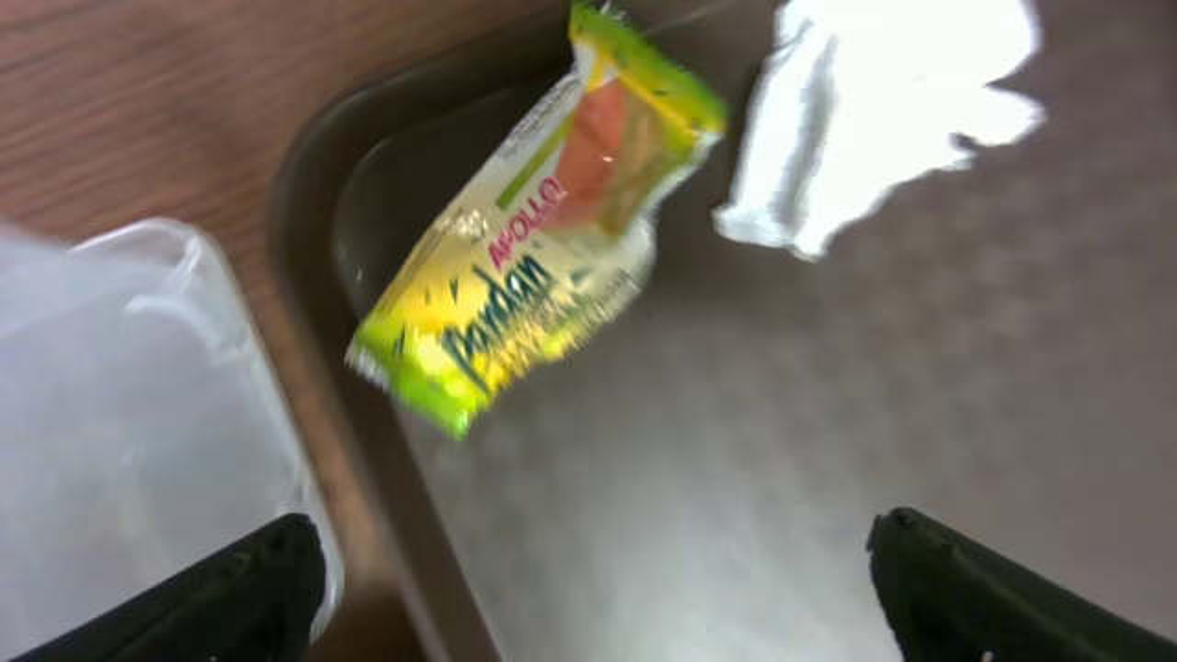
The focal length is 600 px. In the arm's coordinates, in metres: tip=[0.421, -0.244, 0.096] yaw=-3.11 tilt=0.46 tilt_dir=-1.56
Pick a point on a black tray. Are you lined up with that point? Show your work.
Black tray: at (933, 374)
Going straight down, the gripper lands at: (585, 438)
Offset right in the picture ~ 0.112 m
Offset up in the picture ~ 0.022 m
Picture right, in the arm's axes = (cos(yaw), sin(yaw)) = (cos(-3.11), sin(-3.11)) = (-1.000, -0.032)
Picture up, in the arm's axes = (-sin(yaw), cos(yaw)) = (0.032, -1.000)
Move = offset right * picture right + offset up * picture up = 0.112 * (-1.000, -0.032) + 0.022 * (0.032, -1.000) = (-0.111, -0.026) m
Goal = tip + move = (0.421, -0.244) + (-0.111, -0.026) = (0.310, -0.270) m
Distance to move = sqrt((-0.111)**2 + (-0.026)**2) = 0.114 m
Lined up (within 0.02 m)? 0.114 >= 0.02, so no
